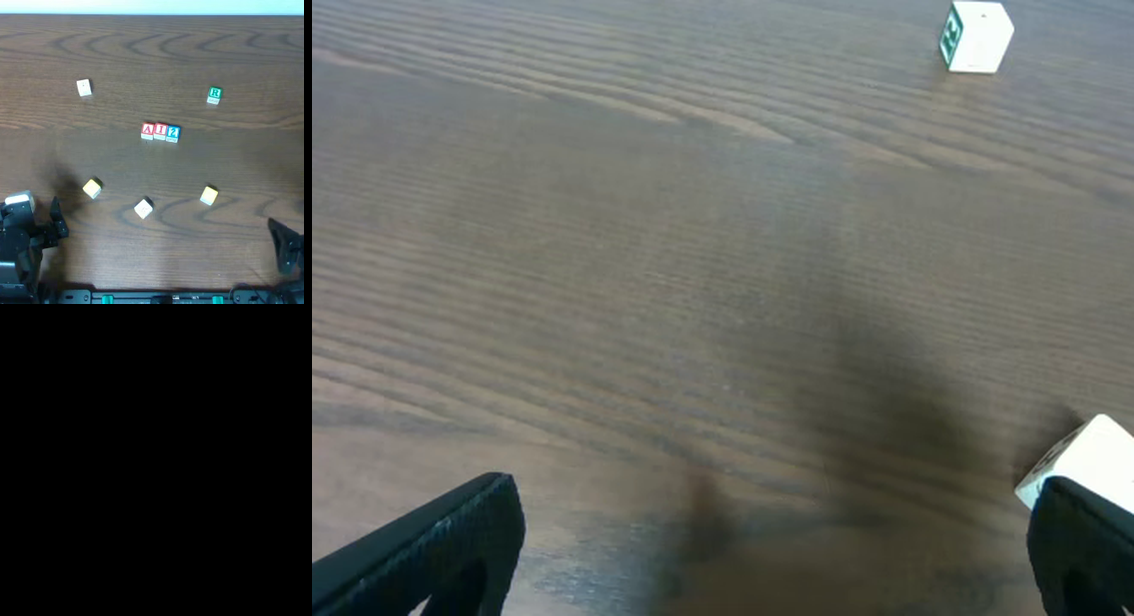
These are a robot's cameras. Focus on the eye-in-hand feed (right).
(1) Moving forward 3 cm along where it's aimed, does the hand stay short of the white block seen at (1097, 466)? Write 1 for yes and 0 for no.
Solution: 1
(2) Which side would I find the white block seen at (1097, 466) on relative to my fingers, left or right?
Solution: Right
